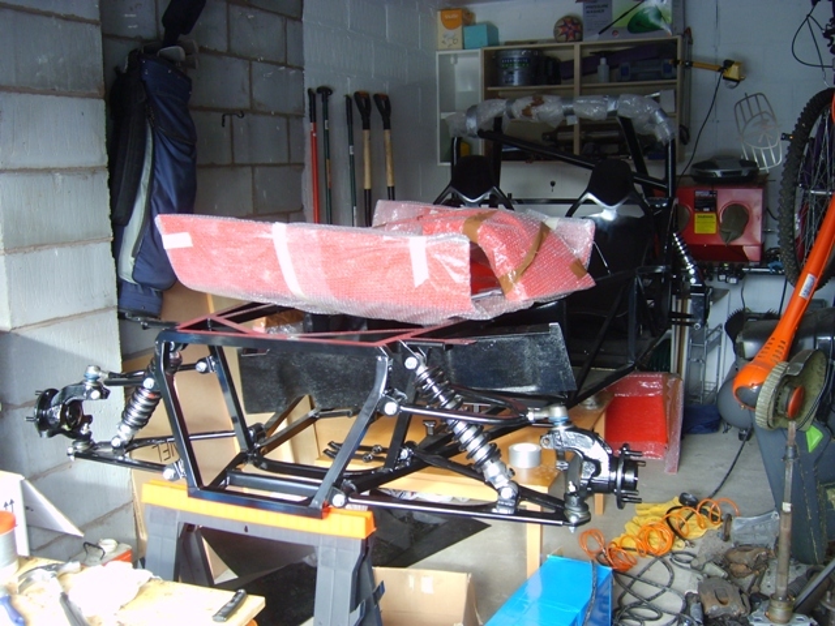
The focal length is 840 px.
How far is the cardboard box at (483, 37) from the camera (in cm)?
545.2
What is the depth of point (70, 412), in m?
2.144
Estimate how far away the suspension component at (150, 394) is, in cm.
205.8
